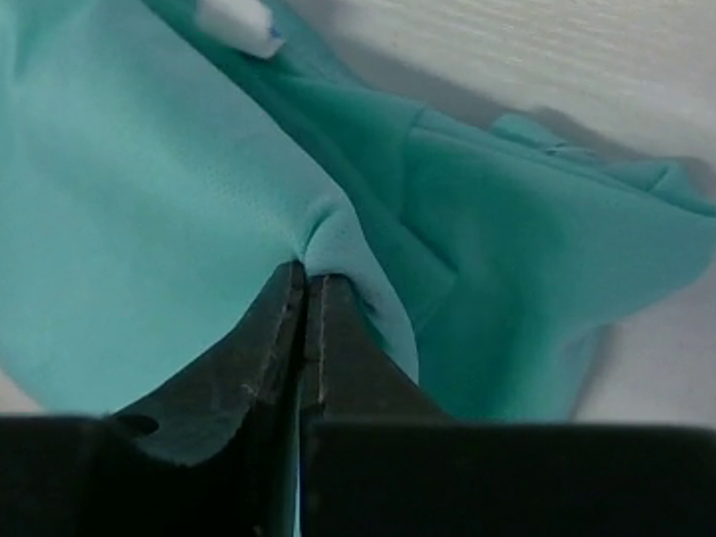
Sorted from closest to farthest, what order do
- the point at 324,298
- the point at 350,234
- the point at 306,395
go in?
the point at 306,395 < the point at 324,298 < the point at 350,234

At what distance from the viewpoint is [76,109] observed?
0.196 metres

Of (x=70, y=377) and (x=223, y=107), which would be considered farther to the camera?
(x=70, y=377)

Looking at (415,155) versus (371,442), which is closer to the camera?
(371,442)

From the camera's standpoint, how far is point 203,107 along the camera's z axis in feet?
0.602

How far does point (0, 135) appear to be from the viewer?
226mm

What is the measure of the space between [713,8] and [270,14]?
4.57 inches

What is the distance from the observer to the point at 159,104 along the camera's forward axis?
0.609 ft

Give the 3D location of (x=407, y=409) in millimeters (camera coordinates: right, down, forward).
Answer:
(5, 14, 83)

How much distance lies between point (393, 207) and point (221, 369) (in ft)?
0.404

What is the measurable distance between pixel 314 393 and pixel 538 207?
4.57 inches

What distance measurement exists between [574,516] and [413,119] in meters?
0.177

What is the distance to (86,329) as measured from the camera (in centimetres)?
24.3

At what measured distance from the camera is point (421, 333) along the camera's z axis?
21.7 cm

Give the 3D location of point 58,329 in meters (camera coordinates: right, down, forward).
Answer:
(-0.097, 0.020, 0.253)

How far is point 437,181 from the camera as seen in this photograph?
0.203 metres

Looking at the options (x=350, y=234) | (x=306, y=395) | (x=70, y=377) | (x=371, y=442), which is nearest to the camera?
(x=371, y=442)

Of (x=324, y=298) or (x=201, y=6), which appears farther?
(x=201, y=6)

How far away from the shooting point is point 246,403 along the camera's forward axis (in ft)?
0.274

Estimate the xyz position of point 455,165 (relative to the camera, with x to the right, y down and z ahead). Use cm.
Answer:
(2.5, -2.7, 19.8)

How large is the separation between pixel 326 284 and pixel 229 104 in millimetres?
74

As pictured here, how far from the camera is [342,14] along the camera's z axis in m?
0.213

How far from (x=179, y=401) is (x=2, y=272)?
202 mm
